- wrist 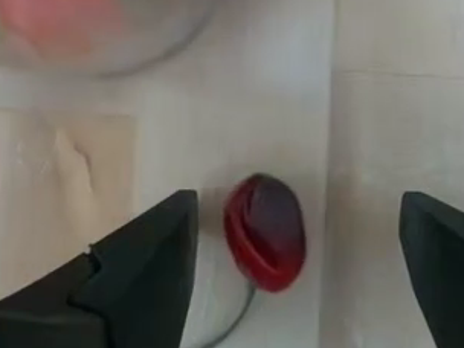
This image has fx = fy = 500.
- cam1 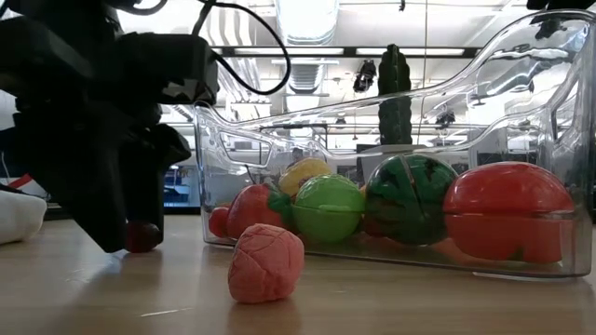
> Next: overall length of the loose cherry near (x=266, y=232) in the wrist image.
0.024 m.
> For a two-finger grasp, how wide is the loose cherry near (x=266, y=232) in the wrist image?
0.016 m.
